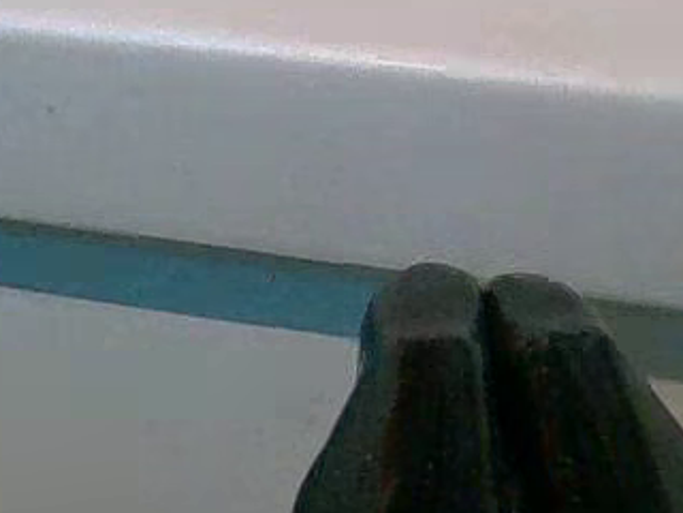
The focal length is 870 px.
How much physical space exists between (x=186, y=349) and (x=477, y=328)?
0.313 ft

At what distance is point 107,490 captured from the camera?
223 mm

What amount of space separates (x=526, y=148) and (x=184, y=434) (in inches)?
4.64

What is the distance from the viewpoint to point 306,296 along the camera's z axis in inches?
5.94

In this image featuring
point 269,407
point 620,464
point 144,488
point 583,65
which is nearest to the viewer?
point 620,464

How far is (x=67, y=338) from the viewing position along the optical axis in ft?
0.58

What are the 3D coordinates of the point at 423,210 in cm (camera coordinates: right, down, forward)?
(1.1, -0.6, 11.7)

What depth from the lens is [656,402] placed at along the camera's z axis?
7.3 cm

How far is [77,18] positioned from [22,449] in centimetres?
13.9

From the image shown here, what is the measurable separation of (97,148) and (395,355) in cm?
6.5

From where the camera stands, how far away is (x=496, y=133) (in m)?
0.11

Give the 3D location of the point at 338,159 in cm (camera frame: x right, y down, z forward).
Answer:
(0.0, -1.3, 11.5)

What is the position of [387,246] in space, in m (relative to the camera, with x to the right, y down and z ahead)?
(0.007, -0.001, 0.124)

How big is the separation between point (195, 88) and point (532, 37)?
1.72 inches

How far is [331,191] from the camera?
119 mm

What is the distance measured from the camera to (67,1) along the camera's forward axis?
0.11 metres

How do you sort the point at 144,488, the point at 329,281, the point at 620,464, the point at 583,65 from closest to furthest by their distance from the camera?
the point at 620,464 < the point at 583,65 < the point at 329,281 < the point at 144,488

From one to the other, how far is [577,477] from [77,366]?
141 mm

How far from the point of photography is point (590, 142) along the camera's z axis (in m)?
0.10

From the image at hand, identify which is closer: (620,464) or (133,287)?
(620,464)

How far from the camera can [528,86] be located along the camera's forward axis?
0.331ft

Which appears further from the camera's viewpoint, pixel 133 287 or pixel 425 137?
pixel 133 287

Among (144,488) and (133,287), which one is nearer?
(133,287)
